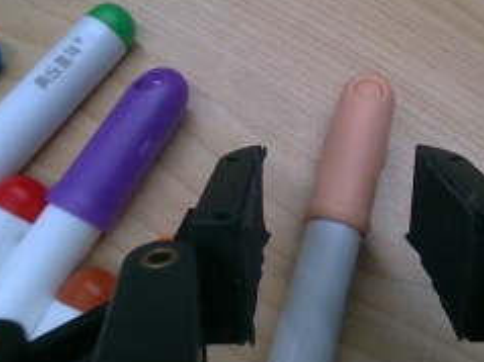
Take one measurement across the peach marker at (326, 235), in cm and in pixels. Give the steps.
Actual size ~ 1.4 cm
Edge pixels: (307, 231), (360, 244)
Apparent size = sqrt((360 - 307)**2 + (244 - 231)**2) = 55 px
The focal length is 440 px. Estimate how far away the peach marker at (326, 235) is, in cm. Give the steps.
Depth = focal length * actual size / apparent size = 440 * 1.4 / 55 = 11.2 cm
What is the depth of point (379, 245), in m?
0.122
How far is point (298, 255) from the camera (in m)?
0.110
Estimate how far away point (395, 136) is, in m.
0.135
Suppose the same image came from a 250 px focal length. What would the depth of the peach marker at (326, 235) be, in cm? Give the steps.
Depth = focal length * actual size / apparent size = 250 * 1.4 / 55 = 6.4 cm
